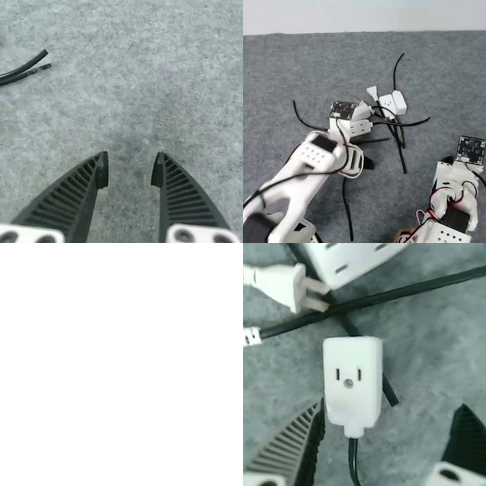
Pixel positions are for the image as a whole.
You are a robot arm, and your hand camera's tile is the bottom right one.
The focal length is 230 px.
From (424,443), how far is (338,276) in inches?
4.60

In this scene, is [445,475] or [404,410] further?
[404,410]

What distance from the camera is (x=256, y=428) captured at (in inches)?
5.62

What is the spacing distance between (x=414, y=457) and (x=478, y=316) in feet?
0.32

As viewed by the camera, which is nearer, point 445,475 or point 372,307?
point 445,475

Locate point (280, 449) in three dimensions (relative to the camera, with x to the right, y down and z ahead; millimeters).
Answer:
(-32, 32, 85)

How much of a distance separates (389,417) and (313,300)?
8.4cm

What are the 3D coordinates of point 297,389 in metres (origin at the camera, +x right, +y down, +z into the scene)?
(-0.040, 0.015, 0.134)

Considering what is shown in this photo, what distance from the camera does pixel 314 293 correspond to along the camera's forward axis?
11.3 centimetres

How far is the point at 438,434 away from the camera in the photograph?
15.4cm

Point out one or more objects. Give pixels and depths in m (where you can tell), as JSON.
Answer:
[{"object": "socket", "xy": [352, 380]}, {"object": "plug", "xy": [276, 283], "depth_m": 0.105}]

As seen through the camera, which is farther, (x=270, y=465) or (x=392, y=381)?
(x=392, y=381)

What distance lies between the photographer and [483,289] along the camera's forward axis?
0.12m

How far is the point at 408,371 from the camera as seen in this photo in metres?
0.13

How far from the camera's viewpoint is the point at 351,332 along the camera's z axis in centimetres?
12.0

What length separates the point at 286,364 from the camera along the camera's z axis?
5.00 inches

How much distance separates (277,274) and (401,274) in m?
0.06

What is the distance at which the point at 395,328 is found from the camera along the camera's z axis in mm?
123
